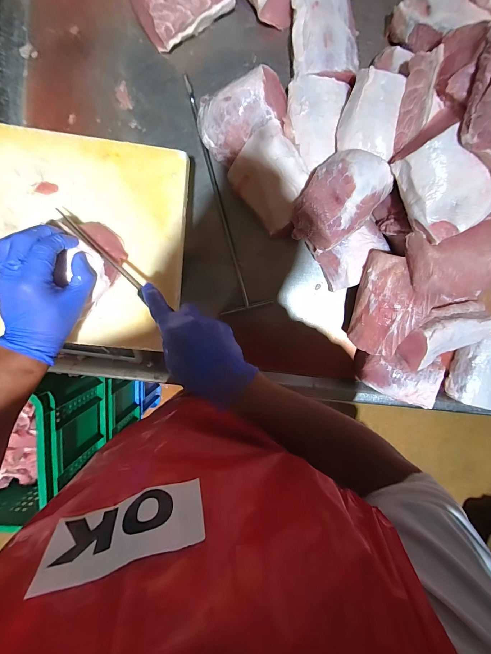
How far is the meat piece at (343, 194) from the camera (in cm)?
48.3
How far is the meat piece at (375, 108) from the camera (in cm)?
46.6
